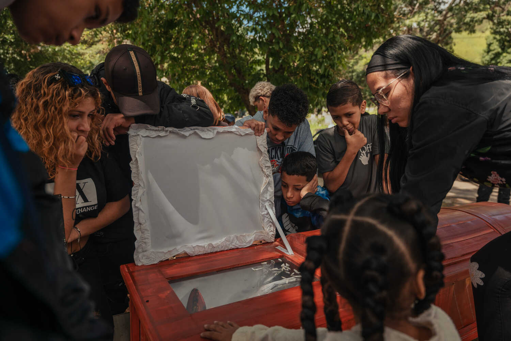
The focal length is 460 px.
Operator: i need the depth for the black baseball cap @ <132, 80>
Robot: 1.626m
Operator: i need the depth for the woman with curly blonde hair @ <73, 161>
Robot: 1.490m
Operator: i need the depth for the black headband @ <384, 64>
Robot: 1.393m
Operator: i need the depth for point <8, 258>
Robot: 0.691m
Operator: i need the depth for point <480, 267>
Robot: 1.356m
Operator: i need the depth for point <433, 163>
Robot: 1.246m
